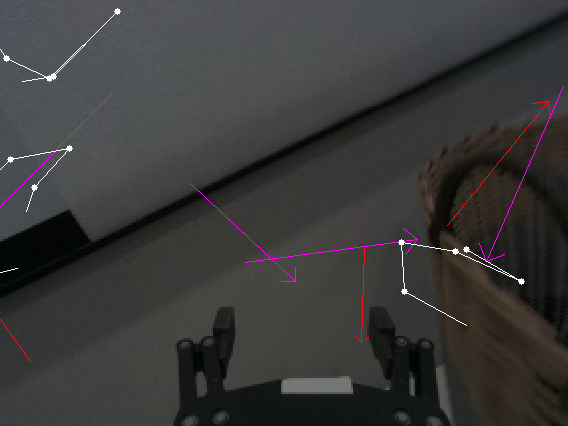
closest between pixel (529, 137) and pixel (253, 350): pixel (529, 137)
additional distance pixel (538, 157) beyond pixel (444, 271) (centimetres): 12.7
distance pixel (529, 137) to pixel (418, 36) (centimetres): 20.1
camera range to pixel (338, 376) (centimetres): 65.0
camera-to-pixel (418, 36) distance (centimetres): 48.4
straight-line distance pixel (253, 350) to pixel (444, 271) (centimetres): 39.7
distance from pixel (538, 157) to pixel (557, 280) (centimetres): 17.1
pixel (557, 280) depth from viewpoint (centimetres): 45.9
